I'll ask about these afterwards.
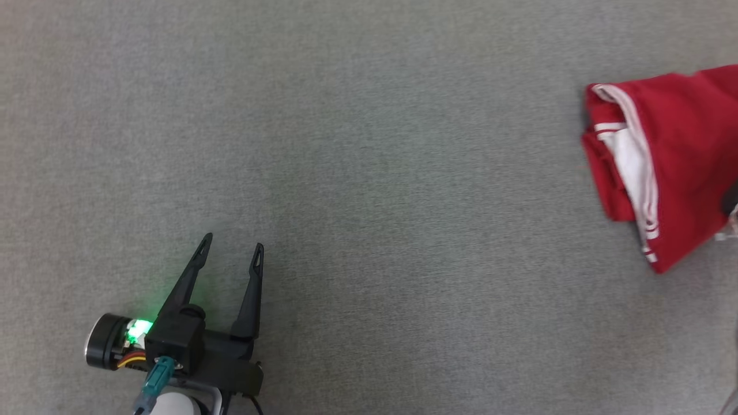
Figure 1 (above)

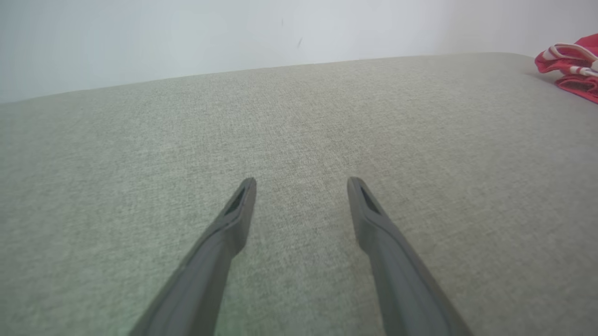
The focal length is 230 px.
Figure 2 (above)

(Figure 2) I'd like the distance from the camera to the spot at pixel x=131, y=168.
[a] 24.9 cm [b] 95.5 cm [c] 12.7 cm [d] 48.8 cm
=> [c]
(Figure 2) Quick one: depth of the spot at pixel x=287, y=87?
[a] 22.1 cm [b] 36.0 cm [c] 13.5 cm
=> [a]
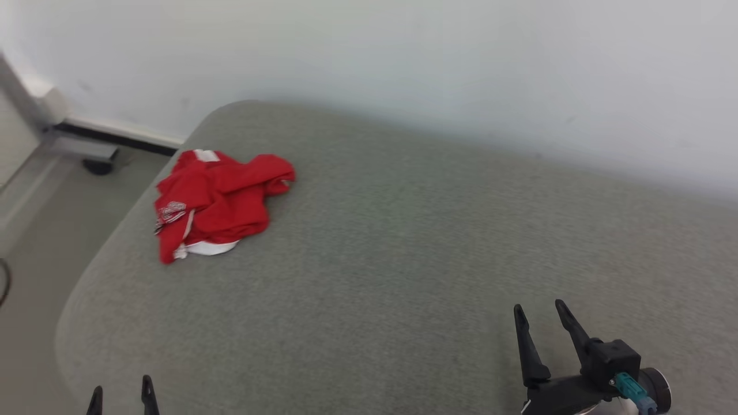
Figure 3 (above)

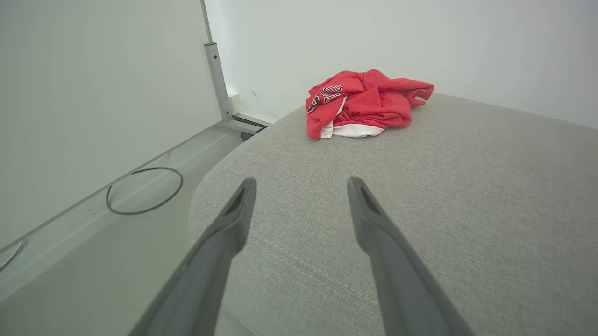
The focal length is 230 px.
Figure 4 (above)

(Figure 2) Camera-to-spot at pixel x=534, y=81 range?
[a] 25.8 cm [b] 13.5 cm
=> [a]
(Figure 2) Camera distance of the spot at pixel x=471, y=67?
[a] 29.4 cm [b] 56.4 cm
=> [a]
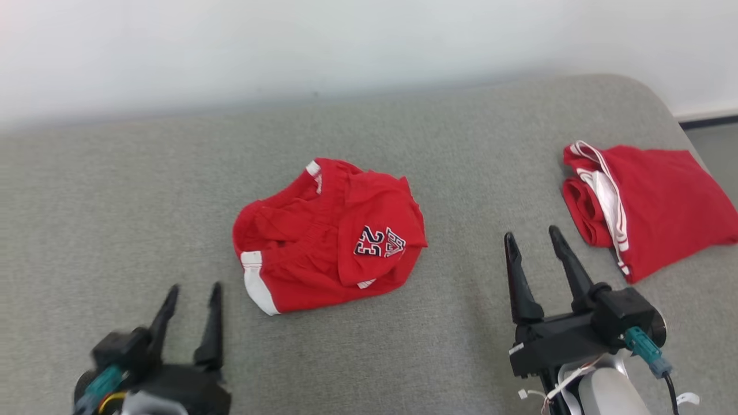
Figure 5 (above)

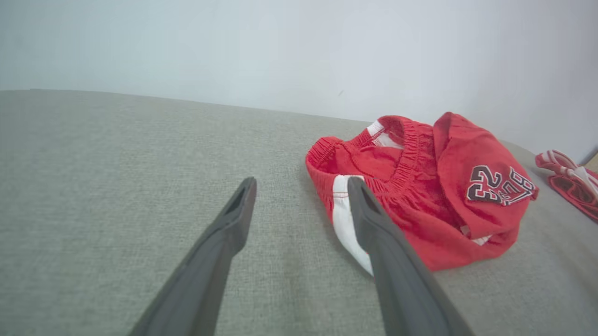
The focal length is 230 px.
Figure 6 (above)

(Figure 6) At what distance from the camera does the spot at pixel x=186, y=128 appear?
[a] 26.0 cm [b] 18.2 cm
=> [a]
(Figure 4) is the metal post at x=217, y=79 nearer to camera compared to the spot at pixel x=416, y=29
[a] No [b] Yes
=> [a]
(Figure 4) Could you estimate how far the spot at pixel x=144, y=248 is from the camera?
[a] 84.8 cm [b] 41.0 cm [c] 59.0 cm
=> [c]
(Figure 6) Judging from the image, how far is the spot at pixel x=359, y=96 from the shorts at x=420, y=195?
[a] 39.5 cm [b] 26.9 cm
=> [a]
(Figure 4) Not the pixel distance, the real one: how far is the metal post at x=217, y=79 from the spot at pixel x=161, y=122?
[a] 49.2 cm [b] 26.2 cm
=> [b]
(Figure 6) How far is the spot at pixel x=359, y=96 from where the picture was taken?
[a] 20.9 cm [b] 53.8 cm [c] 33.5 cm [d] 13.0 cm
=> [b]
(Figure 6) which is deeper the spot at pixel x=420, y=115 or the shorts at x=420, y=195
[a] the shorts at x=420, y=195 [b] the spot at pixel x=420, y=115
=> [b]
